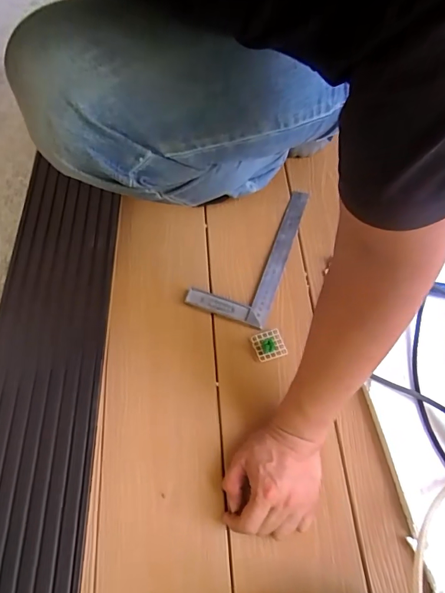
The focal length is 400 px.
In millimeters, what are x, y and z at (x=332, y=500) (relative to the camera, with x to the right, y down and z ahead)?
(137, 254, 492)

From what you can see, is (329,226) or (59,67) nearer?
(59,67)

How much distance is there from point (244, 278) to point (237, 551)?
1.222 feet

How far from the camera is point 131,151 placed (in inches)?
13.50

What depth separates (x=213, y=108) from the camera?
346mm

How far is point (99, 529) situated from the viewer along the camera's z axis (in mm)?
457

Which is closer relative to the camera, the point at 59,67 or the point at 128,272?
the point at 59,67

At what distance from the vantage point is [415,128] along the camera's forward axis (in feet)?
0.805

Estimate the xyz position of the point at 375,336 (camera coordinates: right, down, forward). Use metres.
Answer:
(0.144, 0.038, 0.384)

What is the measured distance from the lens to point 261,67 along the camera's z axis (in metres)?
0.358

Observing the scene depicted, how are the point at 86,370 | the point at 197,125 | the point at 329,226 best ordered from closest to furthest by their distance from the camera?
the point at 197,125 → the point at 86,370 → the point at 329,226

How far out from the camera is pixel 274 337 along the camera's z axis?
0.582 meters

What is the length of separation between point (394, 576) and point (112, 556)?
0.326 meters

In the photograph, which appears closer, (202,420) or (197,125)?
(197,125)

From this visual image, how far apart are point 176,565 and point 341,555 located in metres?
0.194

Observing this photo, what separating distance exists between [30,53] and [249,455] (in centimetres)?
43.9

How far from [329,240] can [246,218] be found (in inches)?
5.75

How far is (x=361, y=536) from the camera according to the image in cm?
47.8

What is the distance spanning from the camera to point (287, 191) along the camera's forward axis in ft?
2.405

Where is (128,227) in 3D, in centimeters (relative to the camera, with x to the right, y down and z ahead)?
(-15.7, -11.5, 67.0)

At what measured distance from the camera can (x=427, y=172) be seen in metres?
0.267

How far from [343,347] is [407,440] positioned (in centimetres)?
22.6

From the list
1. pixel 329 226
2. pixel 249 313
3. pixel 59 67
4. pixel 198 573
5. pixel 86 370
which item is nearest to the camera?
pixel 59 67
